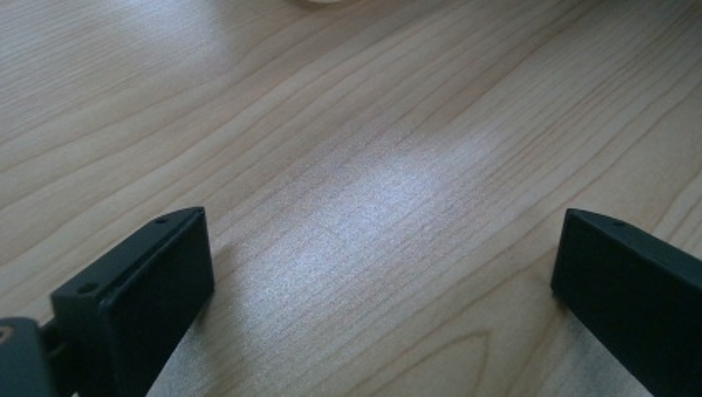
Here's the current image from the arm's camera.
Q1. Pixel (257, 162) — depth? No need to be exact.
A1. 116 millimeters

Q2. What distance is there between pixel (202, 30) and pixel (257, 162)? No need to be exact.
A2. 69 millimeters

Q3. Let me know the depth of pixel (269, 371). No need to be exact.
A3. 89 millimeters

Q4. So how far away from us is pixel (525, 156) in this picture? No need to be exact.
A4. 117 millimeters

Q5. Quick one: depth of pixel (480, 247)? No need to be exact.
A5. 103 millimeters

Q6. How far does the camera sit from pixel (202, 30)? No need to be exact.
A6. 143 millimeters

Q7. Need depth of pixel (207, 286) from the camera. No need to be exact.
A7. 92 millimeters

